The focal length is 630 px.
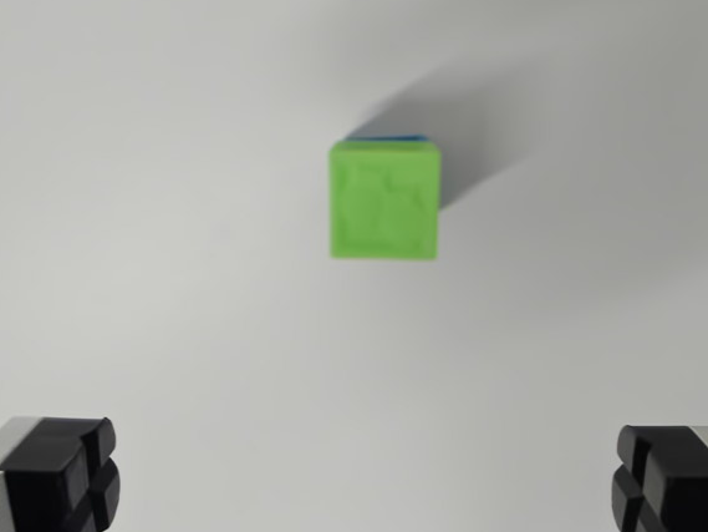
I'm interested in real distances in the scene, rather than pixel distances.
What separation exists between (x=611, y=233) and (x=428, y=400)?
17.1cm

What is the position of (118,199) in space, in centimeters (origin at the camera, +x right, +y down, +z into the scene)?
(-15.5, -4.3, 42.4)

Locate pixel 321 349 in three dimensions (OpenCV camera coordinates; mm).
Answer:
(-23, 59, 447)

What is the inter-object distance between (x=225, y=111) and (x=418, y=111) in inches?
4.80

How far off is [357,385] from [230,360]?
0.302 feet

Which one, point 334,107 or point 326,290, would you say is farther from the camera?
point 326,290

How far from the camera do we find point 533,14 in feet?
1.24

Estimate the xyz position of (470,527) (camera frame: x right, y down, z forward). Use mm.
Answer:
(90, 200, 481)

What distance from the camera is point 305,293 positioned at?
1.429 feet

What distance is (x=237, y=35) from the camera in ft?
1.28

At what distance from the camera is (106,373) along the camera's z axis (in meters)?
0.46

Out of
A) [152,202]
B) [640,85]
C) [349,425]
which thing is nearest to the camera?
[640,85]

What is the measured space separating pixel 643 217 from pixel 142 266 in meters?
0.34

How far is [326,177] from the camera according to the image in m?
0.41

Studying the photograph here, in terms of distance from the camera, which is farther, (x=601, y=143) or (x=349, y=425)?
(x=349, y=425)

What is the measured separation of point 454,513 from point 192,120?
1.119 feet

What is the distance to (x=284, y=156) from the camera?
0.41m

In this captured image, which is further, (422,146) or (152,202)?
(152,202)

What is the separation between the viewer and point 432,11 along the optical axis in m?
0.38

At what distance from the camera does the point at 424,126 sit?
40.0 cm

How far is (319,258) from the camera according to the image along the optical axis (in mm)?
428

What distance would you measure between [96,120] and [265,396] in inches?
8.55

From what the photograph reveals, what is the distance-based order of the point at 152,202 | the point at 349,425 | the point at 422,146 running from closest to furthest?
the point at 422,146
the point at 152,202
the point at 349,425
